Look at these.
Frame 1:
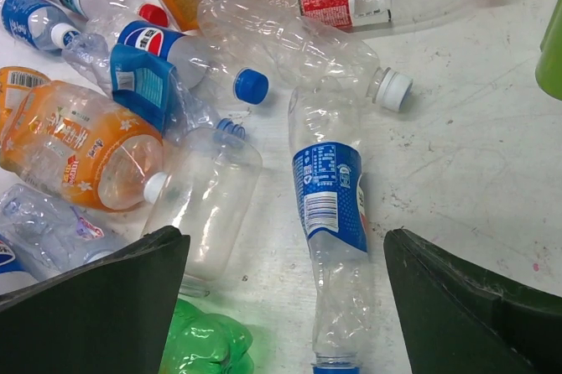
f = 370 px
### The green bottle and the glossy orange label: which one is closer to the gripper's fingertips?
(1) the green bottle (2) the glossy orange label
(1) the green bottle

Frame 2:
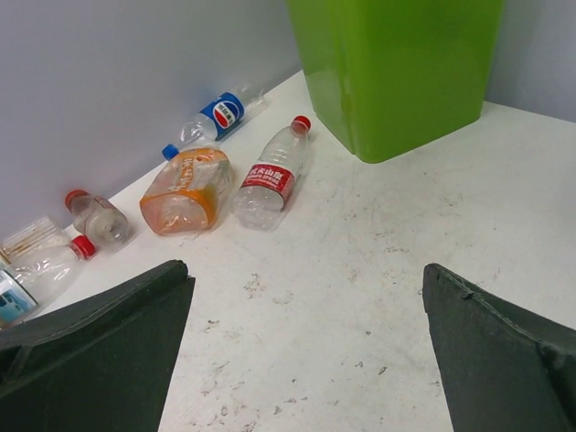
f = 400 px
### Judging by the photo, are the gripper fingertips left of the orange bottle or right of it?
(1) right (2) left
(1) right

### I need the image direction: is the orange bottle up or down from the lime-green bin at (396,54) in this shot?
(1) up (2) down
(2) down

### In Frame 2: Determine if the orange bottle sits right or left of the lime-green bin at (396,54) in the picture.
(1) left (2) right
(1) left

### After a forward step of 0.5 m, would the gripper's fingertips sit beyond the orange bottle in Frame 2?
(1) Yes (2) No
(1) Yes

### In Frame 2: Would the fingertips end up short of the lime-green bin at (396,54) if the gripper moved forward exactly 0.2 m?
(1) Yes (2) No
(1) Yes

